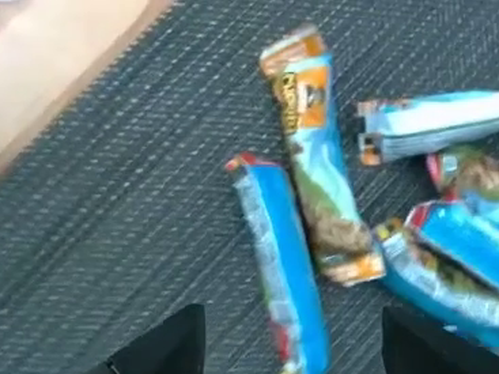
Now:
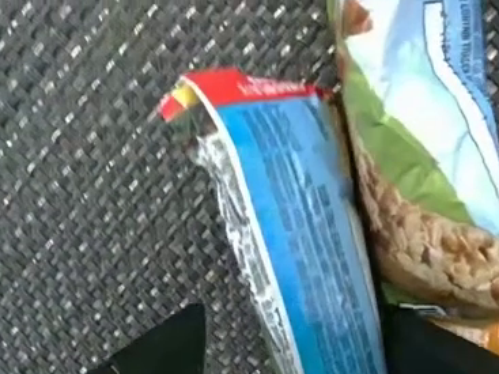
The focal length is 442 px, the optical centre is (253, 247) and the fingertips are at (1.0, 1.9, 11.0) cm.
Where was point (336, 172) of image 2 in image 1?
[291, 195]
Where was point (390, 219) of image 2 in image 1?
[315, 219]
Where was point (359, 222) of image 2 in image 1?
[302, 222]
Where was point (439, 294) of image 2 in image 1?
[338, 247]
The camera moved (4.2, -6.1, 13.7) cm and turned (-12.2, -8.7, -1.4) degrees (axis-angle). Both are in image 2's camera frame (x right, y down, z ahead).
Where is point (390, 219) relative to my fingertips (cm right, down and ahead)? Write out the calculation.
Same point in image 1: (315, 219)
Lens distortion: small
Corrected for the turn = (315, 219) rotated by (12.2, 8.7, 1.4) degrees = (391, 121)
Disparity in y = 121 - 219 = -98 px
Pixels from centre = 121 - 247 = -126 px
Depth = (focal length * move down - pixels from centre * move ahead) / disparity = (442 * (-6.1) - (-126) * 13.7) / (-98) = (-2696.2 - (-1726.2)) / (-98) = -970 / (-98) = 9.9 cm
Right of the camera = (x - centre x) * depth / focal length = (390 - 253) * 9.9 / 442 = 3.1 cm
Down from the camera = (y - centre y) * depth / focal length = (219 - 247) * 9.9 / 442 = -0.6 cm
Offset = (right, down, depth) - fingertips = (3.1, -0.6, 9.9) - (1.0, 1.9, 11.0) = (2.1, -2.5, -1.1) cm
Is that point where the fingertips would close? no
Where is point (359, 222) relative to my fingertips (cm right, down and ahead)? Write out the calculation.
Same point in image 1: (302, 222)
Lens distortion: small
Corrected for the turn = (302, 222) rotated by (12.2, 8.7, 1.4) degrees = (377, 125)
Disparity in y = 125 - 222 = -97 px
Pixels from centre = 125 - 247 = -122 px
Depth = (focal length * move down - pixels from centre * move ahead) / disparity = (442 * (-6.1) - (-122) * 13.7) / (-97) = (-2696.2 - (-1671.4)) / (-97) = -1024.8 / (-97) = 10.6 cm
Right of the camera = (x - centre x) * depth / focal length = (359 - 253) * 10.6 / 442 = 2.5 cm
Down from the camera = (y - centre y) * depth / focal length = (222 - 247) * 10.6 / 442 = -0.6 cm
Offset = (right, down, depth) - fingertips = (2.5, -0.6, 10.6) - (1.0, 1.9, 11.0) = (1.5, -2.5, -0.4) cm
Is that point where the fingertips would close? no
